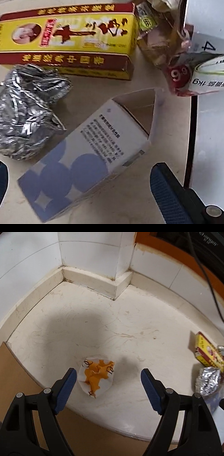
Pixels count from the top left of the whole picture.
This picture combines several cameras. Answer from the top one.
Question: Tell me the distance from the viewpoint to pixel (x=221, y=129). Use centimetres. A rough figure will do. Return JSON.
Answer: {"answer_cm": 13}

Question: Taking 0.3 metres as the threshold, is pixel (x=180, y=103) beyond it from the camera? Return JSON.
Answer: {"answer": false}

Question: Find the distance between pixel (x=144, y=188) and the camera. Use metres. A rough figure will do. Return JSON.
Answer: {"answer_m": 0.13}

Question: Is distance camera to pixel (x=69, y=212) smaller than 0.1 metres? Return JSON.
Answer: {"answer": false}

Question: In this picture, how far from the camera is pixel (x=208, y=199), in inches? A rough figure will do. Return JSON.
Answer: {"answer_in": 5}

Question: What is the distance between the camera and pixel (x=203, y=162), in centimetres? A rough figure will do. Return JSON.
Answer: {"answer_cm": 13}

